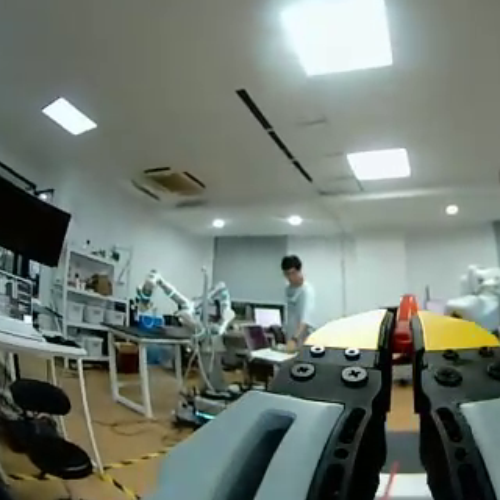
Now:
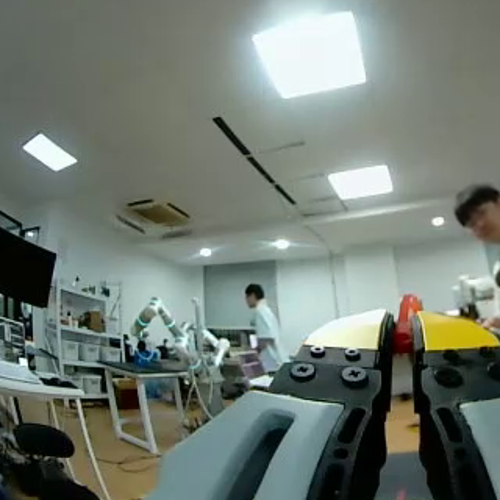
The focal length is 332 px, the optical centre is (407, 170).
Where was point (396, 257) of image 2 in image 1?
[407, 241]
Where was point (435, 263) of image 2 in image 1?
[445, 250]
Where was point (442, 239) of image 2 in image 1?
[455, 228]
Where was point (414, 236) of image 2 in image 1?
[427, 223]
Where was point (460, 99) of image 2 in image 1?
[483, 89]
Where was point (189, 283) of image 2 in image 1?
[200, 252]
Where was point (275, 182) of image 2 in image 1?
[294, 158]
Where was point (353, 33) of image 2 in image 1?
[382, 15]
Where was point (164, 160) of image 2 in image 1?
[185, 129]
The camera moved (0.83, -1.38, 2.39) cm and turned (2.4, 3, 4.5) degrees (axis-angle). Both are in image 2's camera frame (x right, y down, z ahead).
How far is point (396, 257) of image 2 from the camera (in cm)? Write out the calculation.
Match in image 1: (407, 241)
Lens distortion: small
Corrected for the turn = (407, 241) rotated by (-2.4, -3, -4.5) degrees = (396, 256)
Shift in y = 256 − 257 = -1 px, too small to triangulate
Depth ≈ 514.1 cm
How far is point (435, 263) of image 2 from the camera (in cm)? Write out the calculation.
Match in image 1: (445, 250)
Lens distortion: small
Corrected for the turn = (445, 250) rotated by (-2.4, -3, -4.5) degrees = (435, 262)
Shift in y = 262 − 263 = -1 px, too small to triangulate
Depth ≈ 502.4 cm
